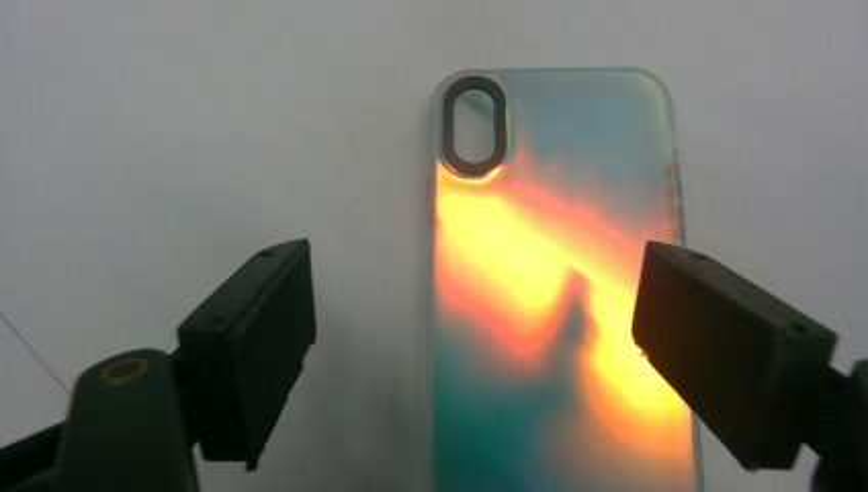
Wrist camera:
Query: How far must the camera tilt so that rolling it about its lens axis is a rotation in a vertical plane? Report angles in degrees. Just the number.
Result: 79
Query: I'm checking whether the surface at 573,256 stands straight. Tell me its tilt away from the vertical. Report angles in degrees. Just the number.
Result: 89
